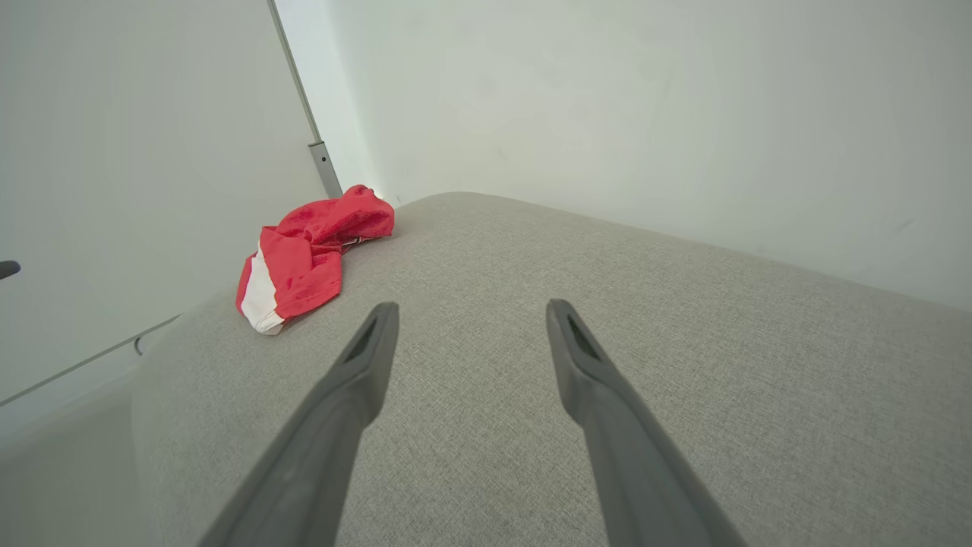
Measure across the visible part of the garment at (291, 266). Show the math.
True size ≈ 20.4 cm
Edges: (236, 300), (391, 206)
Size in pixels = sqrt((391 - 236)^2 + (300 - 206)^2) = 181 px
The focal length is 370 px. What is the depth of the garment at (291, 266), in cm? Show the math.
Depth = focal length * true size / size in pixels = 370 * 20.4 / 181 = 41.7 cm
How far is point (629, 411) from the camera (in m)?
0.07
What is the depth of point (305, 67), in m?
0.94
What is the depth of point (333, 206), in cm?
46.7
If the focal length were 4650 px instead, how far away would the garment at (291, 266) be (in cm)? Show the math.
Depth = focal length * true size / size in pixels = 4650 * 20.4 / 181 = 524.1 cm
